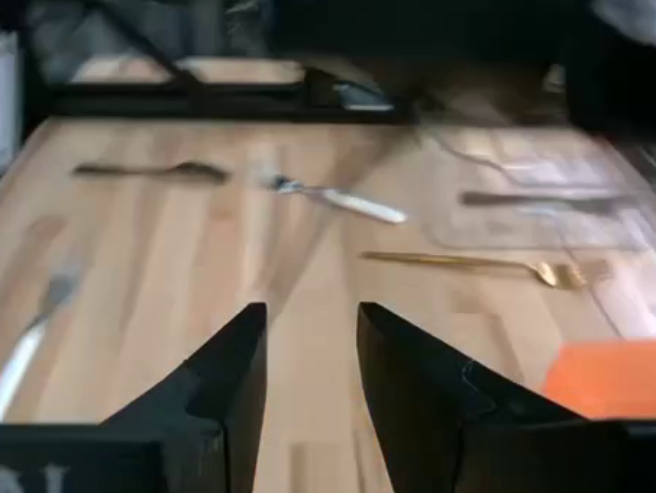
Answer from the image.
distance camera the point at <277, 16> about 0.111 meters
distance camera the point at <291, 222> about 0.470 meters
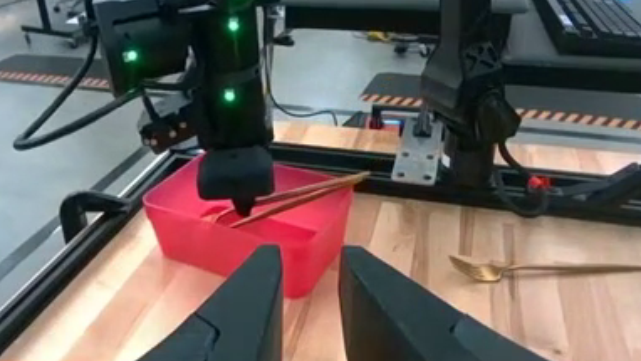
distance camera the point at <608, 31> about 0.918 meters
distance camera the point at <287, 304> about 0.495 meters
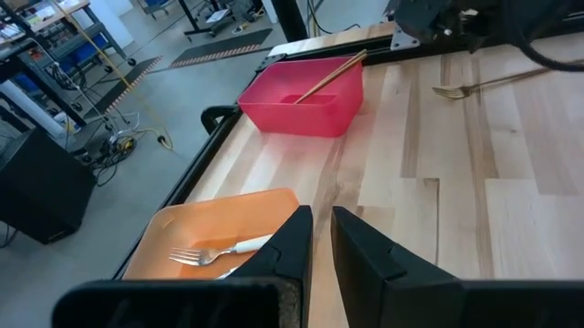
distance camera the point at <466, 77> about 0.438 meters
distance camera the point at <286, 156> about 0.456 meters
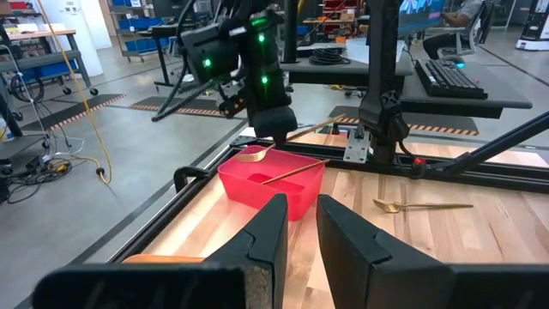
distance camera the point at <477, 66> about 1.145 meters
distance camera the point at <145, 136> about 2.966 meters
